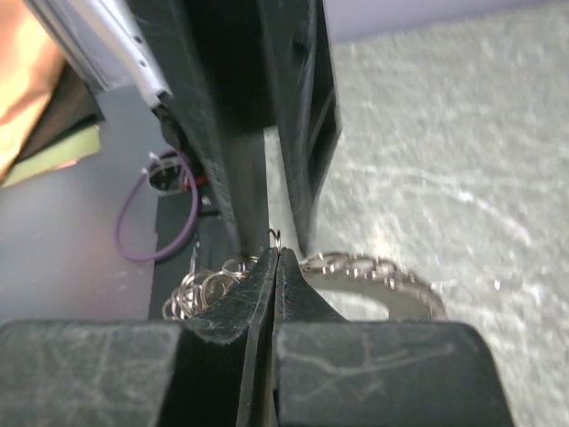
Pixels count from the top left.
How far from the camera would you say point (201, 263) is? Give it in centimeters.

47.4 centimeters.

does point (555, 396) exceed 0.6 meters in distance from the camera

No.

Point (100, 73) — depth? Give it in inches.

28.4 inches.

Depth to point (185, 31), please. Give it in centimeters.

13.0 centimeters.

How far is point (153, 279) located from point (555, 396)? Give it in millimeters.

455 millimeters.

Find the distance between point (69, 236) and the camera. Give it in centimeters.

54.0 centimeters.

